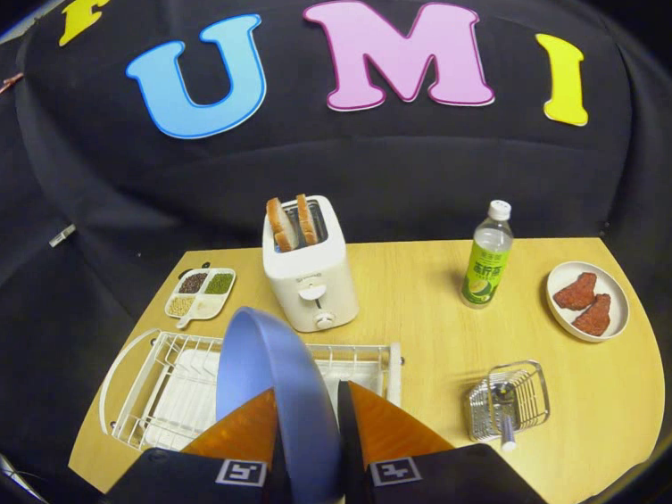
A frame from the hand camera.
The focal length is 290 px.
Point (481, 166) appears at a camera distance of 0.58 m.
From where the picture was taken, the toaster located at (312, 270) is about 0.38 m away.
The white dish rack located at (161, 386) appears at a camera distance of 0.38 m.
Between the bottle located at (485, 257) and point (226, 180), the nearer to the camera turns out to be the bottle located at (485, 257).
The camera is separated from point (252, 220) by 0.70 m.
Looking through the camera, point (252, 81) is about 0.46 m away.
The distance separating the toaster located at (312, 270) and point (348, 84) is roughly 0.41 m.
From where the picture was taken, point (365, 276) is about 0.58 m away.
